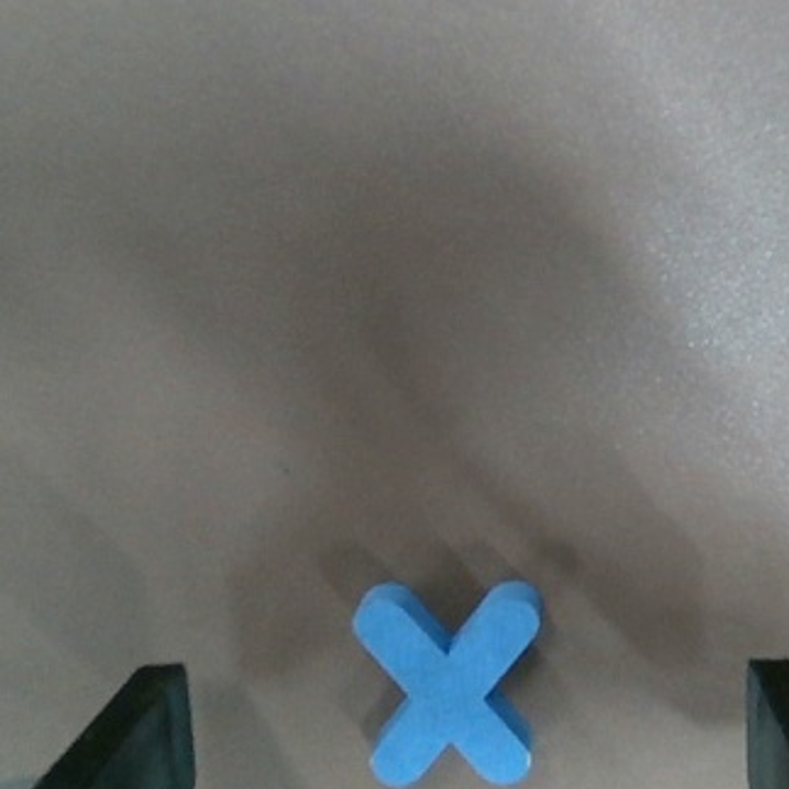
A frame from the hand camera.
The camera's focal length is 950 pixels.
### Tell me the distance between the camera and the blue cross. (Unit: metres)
~0.148 metres.

